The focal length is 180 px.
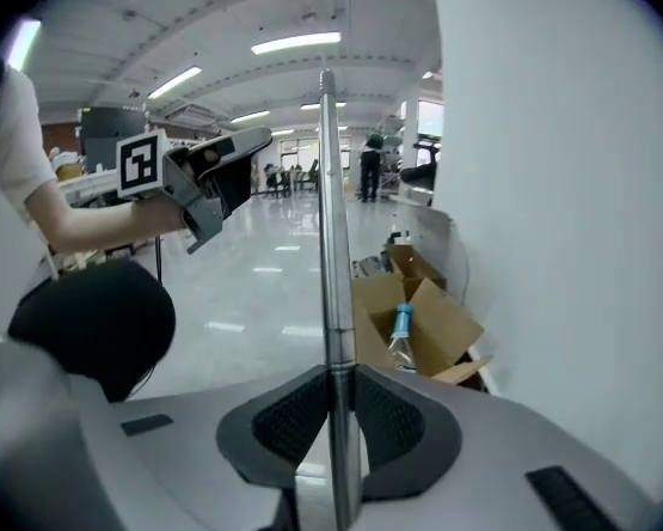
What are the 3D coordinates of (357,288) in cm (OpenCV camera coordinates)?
(6.4, 5.8, 43.6)

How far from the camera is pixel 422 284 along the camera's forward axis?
1.426 feet

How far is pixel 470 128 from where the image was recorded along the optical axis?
0.31 metres

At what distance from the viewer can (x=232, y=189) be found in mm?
266

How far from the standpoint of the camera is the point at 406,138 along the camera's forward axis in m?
3.42

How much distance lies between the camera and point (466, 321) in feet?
1.02

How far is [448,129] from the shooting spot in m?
0.41

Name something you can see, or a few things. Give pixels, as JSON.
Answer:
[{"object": "handle", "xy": [325, 202]}, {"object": "plastic bottle", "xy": [403, 327]}]

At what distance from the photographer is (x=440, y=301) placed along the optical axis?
0.38 metres

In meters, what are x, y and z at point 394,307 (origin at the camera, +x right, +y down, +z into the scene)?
(0.163, 0.110, 0.441)

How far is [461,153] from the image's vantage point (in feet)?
1.22
